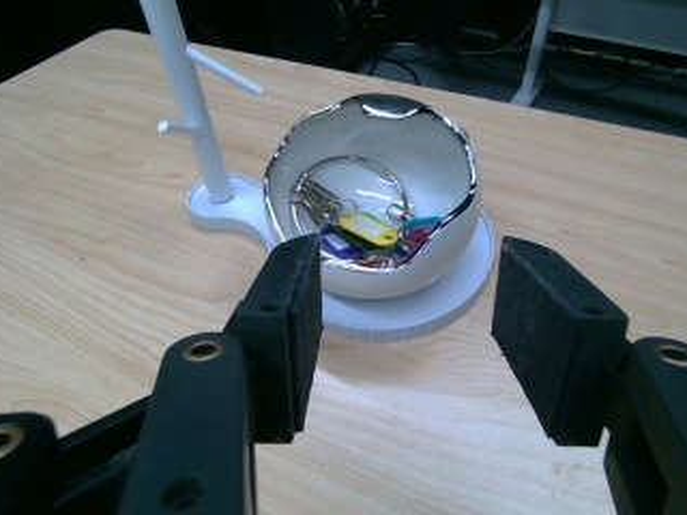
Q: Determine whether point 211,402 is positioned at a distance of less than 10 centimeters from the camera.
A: yes
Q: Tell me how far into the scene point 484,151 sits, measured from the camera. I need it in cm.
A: 43.7
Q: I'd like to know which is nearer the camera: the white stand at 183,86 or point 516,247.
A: point 516,247
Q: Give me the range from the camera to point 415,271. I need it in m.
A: 0.260
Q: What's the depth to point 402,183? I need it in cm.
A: 35.2
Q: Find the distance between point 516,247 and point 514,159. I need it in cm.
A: 36.1
